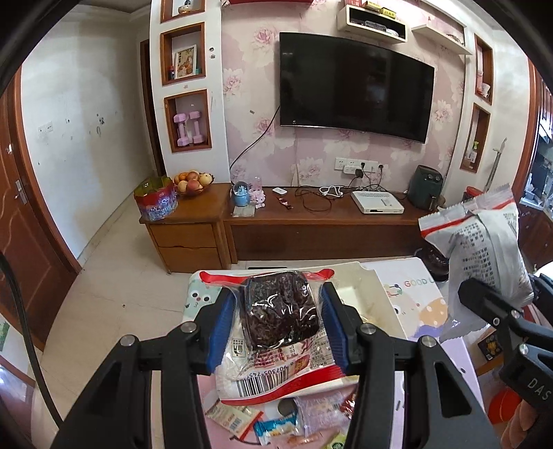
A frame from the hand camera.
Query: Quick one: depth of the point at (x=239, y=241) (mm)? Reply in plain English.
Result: The camera sees the point at (x=239, y=241) at a depth of 1330 mm.
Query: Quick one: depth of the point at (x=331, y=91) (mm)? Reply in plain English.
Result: The camera sees the point at (x=331, y=91) at a depth of 1025 mm.
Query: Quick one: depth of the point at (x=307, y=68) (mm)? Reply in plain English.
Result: The camera sees the point at (x=307, y=68) at a depth of 939 mm.
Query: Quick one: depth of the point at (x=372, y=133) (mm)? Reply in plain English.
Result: The camera sees the point at (x=372, y=133) at a depth of 1183 mm.
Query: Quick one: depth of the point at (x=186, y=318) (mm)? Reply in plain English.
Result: The camera sees the point at (x=186, y=318) at a depth of 417 mm.
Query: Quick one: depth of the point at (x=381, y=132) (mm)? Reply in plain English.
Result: The camera sees the point at (x=381, y=132) at a depth of 1166 mm.
